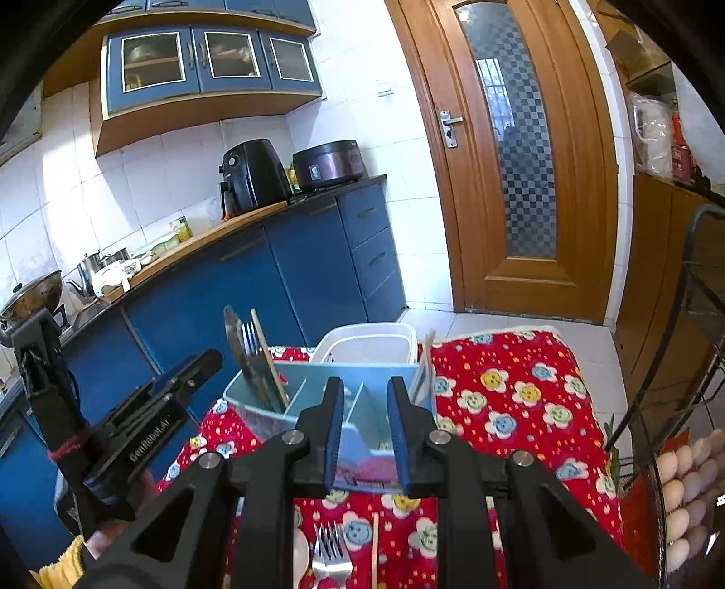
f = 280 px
Prompt: distance from camera to the wooden chopstick located at [375, 551]? A rough figure will do.
Response: 188 mm

Prompt: What is the direct line distance between the red flowered cloth located at [521, 408] and the wooden chopstick located at [375, 551]? A rough figure will do.
Response: 236 mm

Prompt: Which one's nearer, the red flowered cloth located at [521, 408] or the spot at pixel [142, 450]?
Response: the spot at pixel [142, 450]

Prompt: Taking the spot at pixel [234, 468] as the closer one, how much farther is the spot at pixel [369, 149]? A rough figure will do.
Response: 1162 mm

Prompt: is the spot at pixel [343, 360] further away than 600 mm from cam
Response: no

